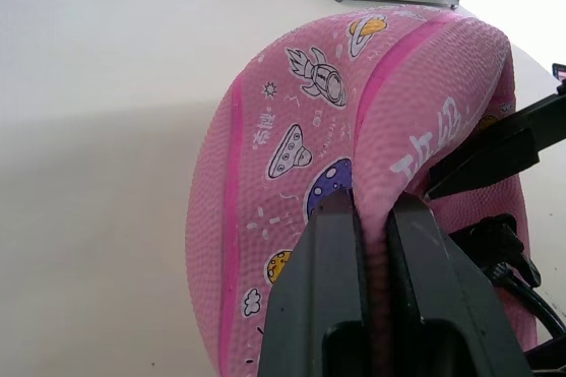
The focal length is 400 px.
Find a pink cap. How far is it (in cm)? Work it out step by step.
Pixel: (336, 160)
Endpoints: (216, 369), (422, 7)
Size in the image = √((422 - 216)² + (369 - 7)²) = 417 px
Physical size ≈ 12.4 cm
Depth = focal length · physical size / size in the image = 400 · 12.4 / 417 = 11.9 cm
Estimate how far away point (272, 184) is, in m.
0.125
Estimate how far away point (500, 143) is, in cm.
16.4
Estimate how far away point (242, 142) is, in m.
0.137
